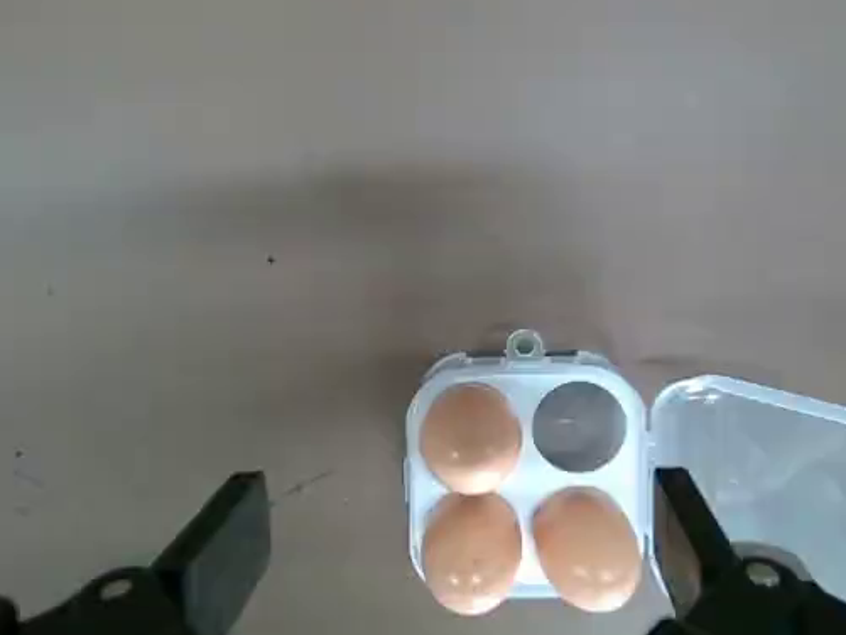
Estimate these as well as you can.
Prompt: After going 0.06 m forward, am I still short of the carton at [527, 475]? Reply YES or NO.
Response: YES

Prompt: Q: how far are the fingertips from the egg at [471, 438], in m?
Response: 0.105

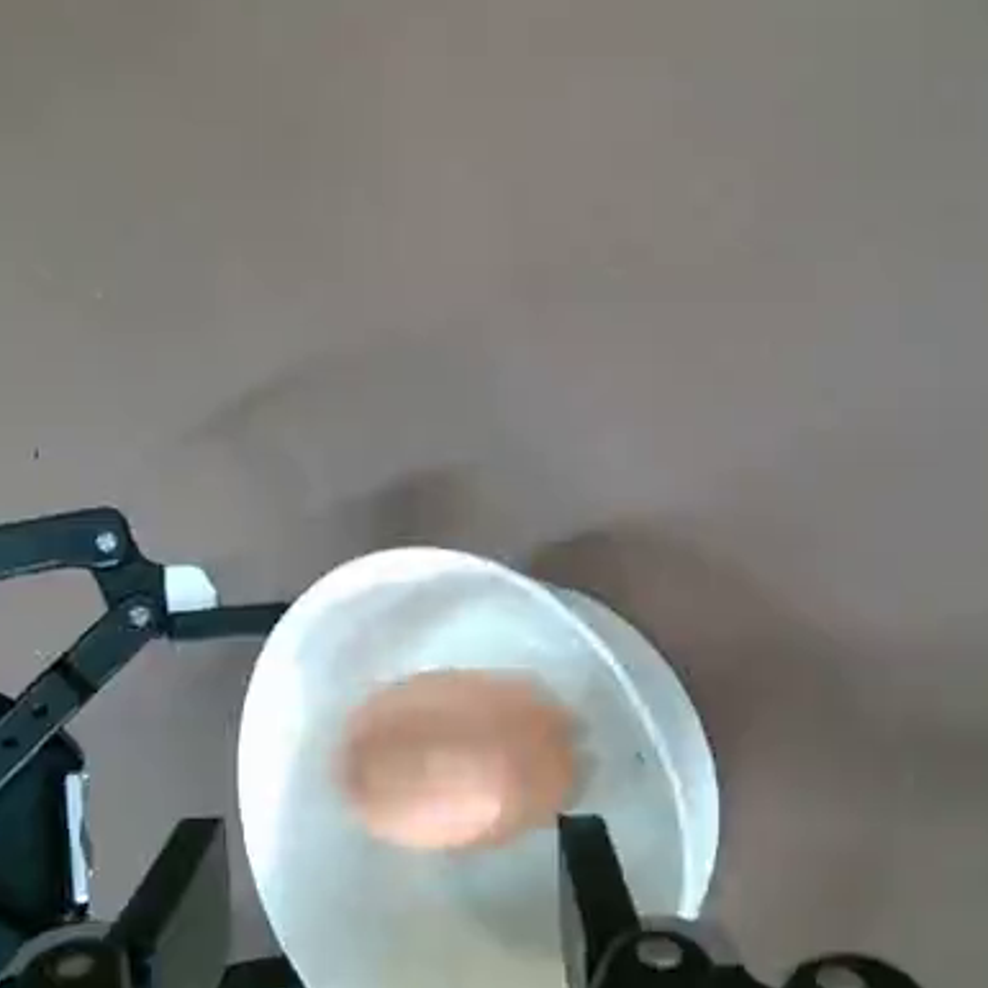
Prompt: After going 0.04 m forward, am I still short of the egg at [450, 760]? Reply YES or NO.
Response: YES

